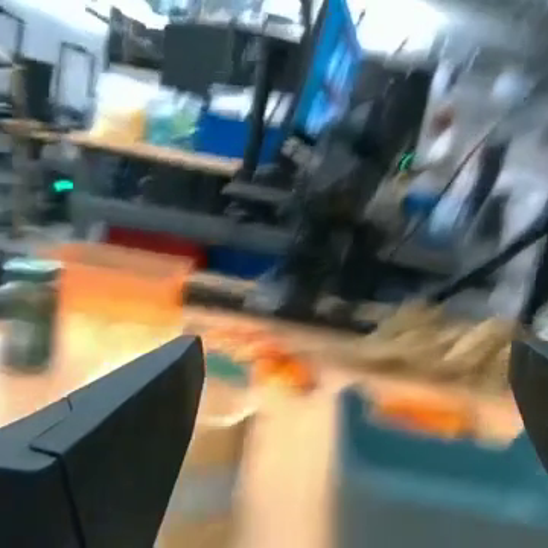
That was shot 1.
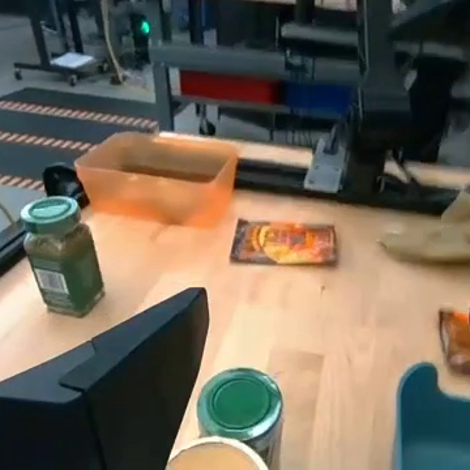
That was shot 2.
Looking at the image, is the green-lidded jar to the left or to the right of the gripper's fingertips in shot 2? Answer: Left
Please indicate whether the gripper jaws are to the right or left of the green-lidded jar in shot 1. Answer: Right
